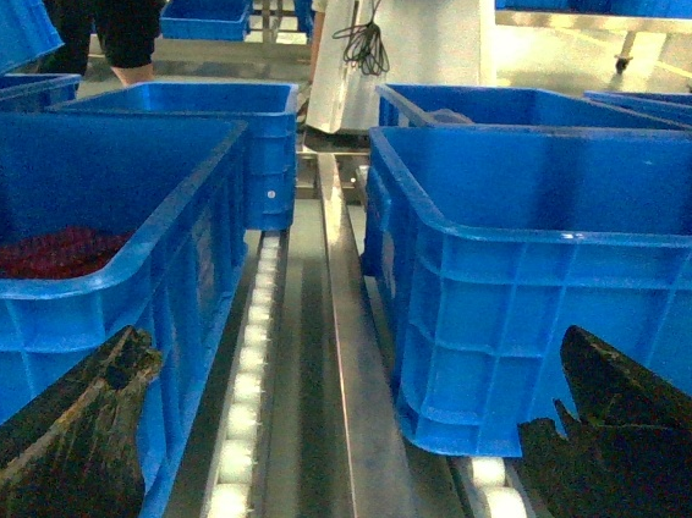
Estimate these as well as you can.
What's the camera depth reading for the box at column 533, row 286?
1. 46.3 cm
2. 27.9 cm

2

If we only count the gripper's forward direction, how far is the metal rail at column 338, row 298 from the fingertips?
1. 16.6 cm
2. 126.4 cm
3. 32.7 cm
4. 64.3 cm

3

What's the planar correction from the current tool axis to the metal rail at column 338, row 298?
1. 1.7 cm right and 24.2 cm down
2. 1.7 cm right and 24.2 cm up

1

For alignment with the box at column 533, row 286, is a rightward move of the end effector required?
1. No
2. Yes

2

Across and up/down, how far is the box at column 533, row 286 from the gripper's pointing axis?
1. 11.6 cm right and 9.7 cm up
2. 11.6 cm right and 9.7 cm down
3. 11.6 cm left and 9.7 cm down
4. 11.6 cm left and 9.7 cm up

2

